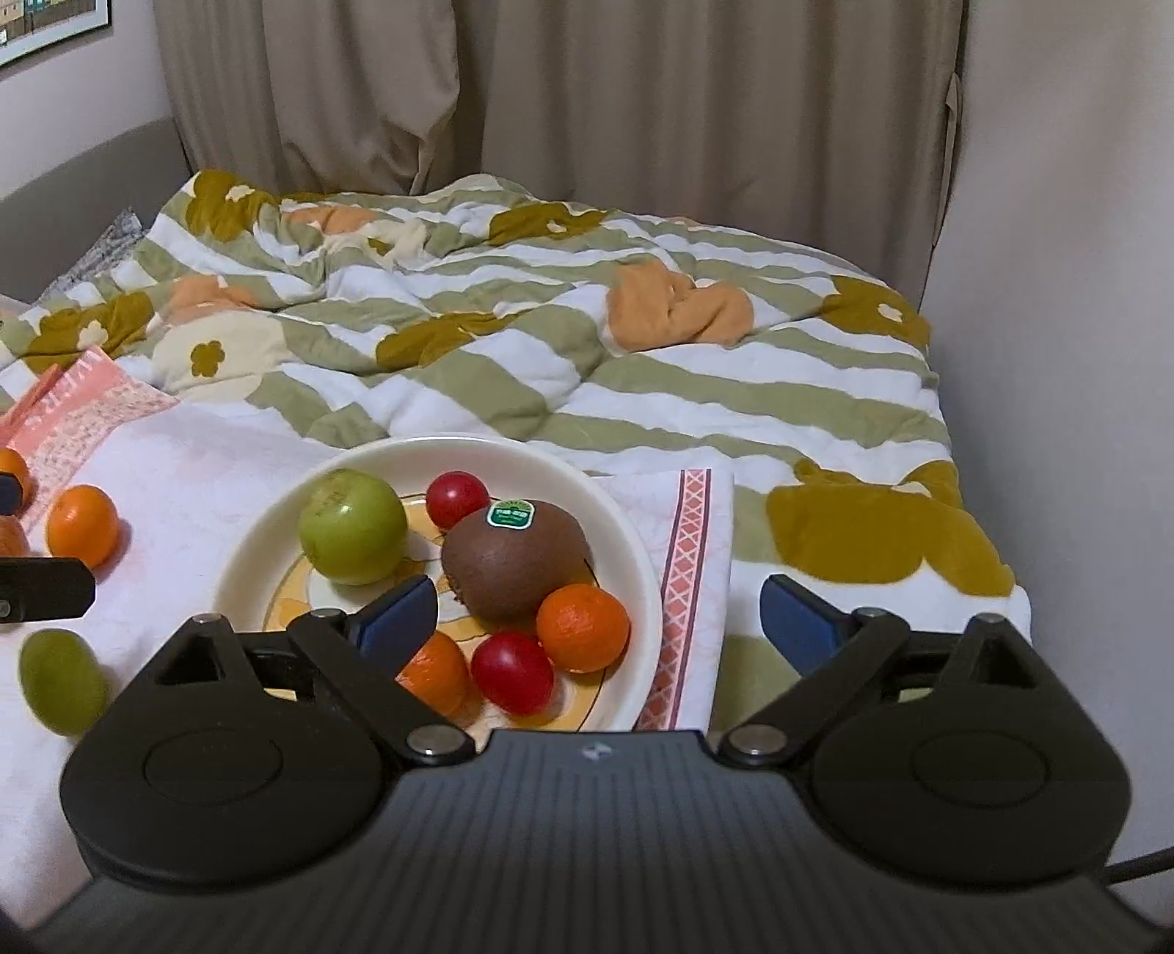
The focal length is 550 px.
The real width of the kiwi seen at 503,571 is roughly 0.059 metres.
The nearer to the camera, of the towel seen at 189,475 and the kiwi seen at 503,571, is the kiwi.
